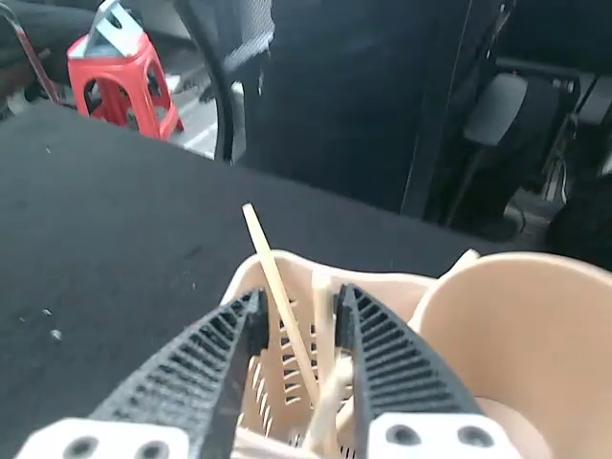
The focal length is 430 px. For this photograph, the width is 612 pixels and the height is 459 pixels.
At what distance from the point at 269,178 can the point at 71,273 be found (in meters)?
0.200

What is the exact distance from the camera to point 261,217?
0.408 m

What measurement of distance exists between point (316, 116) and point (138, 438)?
1.844ft

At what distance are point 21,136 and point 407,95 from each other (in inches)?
18.58

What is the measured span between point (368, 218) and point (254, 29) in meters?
0.394

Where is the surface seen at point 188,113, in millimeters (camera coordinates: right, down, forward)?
(-317, -313, 1239)

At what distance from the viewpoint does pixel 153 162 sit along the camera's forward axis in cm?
47.3

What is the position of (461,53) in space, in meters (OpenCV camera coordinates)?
(0.181, -0.191, 0.489)

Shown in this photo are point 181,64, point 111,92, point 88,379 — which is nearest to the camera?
point 88,379

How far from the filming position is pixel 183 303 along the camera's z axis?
1.135 feet

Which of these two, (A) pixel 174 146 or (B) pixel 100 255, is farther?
(A) pixel 174 146

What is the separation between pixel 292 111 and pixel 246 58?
11.1 cm

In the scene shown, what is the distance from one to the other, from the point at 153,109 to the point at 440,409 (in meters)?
1.128

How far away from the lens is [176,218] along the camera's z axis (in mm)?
413

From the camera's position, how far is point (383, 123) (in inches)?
22.72

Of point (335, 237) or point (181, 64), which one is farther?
point (181, 64)

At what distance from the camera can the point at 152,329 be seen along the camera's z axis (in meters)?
0.330

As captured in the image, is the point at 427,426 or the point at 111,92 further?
the point at 111,92

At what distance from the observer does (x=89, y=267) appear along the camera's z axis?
14.84 inches

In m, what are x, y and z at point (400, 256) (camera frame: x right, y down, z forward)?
(0.084, 0.028, 0.366)

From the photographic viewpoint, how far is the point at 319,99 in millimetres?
584

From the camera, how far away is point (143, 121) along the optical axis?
1.070 meters

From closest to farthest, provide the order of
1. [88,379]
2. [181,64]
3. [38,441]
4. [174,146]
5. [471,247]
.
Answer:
[38,441], [88,379], [471,247], [174,146], [181,64]
